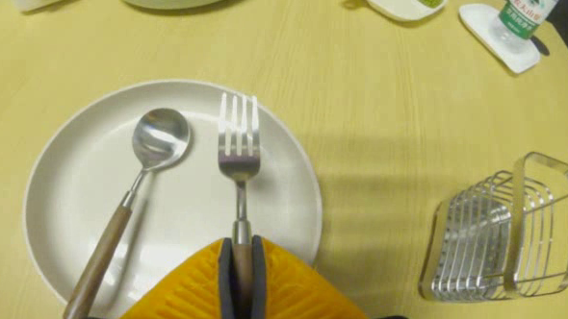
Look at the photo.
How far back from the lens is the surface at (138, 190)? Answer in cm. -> 21.9
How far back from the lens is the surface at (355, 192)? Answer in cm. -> 25.2
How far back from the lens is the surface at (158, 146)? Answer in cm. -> 22.5
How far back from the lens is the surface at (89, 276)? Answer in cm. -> 15.3
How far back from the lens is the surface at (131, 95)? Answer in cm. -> 22.4
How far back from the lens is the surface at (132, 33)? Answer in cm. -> 29.9
